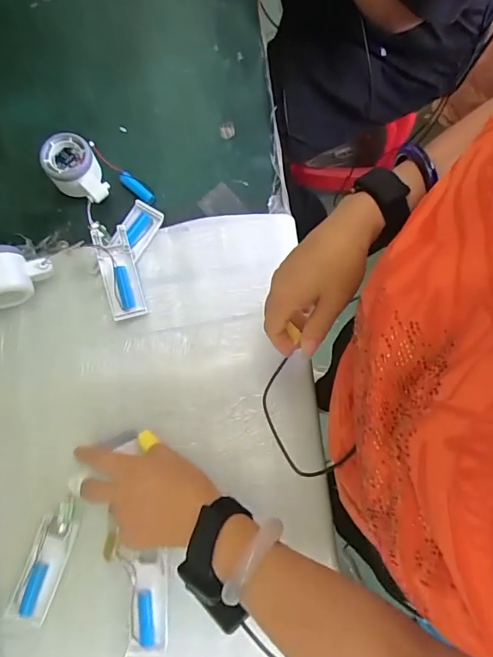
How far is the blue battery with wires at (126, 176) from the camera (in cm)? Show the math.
Edges: (88, 142), (153, 202)
Real span ≈ 11.0 cm
Apparent span = √((153 − 88)² + (202 − 142)²) = 88 px
Focal length ≈ 450 px
Distance = focal length × real span ÷ apparent span = 450 × 11.0 ÷ 88 = 56.2 cm
